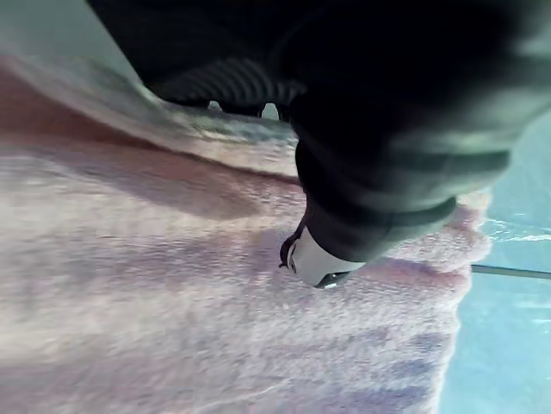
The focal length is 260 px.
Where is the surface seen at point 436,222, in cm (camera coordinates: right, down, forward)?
(4.2, 0.2, 7.0)

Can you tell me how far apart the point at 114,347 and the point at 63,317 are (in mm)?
31

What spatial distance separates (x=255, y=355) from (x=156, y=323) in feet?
0.19

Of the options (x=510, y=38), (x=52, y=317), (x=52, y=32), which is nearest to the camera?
(x=510, y=38)

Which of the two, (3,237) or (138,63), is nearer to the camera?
(138,63)

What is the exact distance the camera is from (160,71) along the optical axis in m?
0.07

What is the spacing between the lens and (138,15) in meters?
0.06

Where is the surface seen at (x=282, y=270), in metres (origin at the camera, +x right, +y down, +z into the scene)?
(0.000, 0.030, 0.144)

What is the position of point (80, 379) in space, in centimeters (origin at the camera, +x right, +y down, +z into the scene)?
(-11.1, 8.9, 14.2)

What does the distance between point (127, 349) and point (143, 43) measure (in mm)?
147

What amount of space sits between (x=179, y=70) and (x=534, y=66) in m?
0.08

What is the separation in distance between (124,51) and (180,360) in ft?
0.48

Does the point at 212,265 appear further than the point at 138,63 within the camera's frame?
Yes

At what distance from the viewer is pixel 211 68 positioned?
71 mm

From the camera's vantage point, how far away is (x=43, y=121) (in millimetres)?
125

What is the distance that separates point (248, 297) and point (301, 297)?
30 mm

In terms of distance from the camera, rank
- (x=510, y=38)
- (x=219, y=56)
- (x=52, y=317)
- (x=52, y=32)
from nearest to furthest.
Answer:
1. (x=510, y=38)
2. (x=219, y=56)
3. (x=52, y=32)
4. (x=52, y=317)

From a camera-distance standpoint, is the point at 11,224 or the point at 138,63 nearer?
the point at 138,63

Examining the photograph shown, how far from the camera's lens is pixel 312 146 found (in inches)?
2.60

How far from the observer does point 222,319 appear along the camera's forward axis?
0.460 ft

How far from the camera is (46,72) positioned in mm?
112

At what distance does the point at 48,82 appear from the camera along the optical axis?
11.6 centimetres

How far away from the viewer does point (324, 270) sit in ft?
0.31
